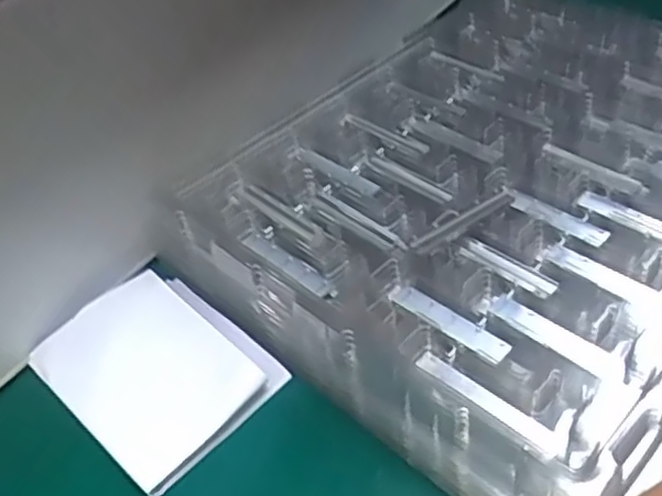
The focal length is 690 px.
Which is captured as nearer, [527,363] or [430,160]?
[527,363]

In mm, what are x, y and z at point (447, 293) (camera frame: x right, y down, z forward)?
(73, 28, 428)

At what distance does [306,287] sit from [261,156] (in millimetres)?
152

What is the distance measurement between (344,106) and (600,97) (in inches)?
8.32

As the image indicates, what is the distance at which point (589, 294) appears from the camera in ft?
1.335

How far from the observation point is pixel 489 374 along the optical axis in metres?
0.388

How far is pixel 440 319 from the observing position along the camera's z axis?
0.415m

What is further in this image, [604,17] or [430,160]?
[604,17]

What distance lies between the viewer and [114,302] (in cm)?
51.8

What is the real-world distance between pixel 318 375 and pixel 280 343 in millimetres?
36

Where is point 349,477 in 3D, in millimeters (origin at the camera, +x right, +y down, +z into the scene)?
(12, 137, 415)

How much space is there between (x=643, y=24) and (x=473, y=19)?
0.159 metres

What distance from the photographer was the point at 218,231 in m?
0.495

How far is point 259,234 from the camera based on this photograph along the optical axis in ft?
1.641

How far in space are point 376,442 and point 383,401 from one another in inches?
1.81

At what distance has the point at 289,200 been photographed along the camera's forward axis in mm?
522

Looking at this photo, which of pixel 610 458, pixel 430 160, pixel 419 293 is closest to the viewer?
pixel 610 458

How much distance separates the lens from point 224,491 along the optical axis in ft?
1.378

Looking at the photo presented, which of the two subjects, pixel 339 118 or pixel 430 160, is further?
pixel 339 118

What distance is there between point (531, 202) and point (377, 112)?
0.570 ft

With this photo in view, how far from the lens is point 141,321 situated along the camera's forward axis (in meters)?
0.501

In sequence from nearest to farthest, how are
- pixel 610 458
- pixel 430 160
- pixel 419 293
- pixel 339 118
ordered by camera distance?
1. pixel 610 458
2. pixel 419 293
3. pixel 430 160
4. pixel 339 118

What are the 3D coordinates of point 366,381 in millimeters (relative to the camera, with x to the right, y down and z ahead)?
(21, 76, 399)
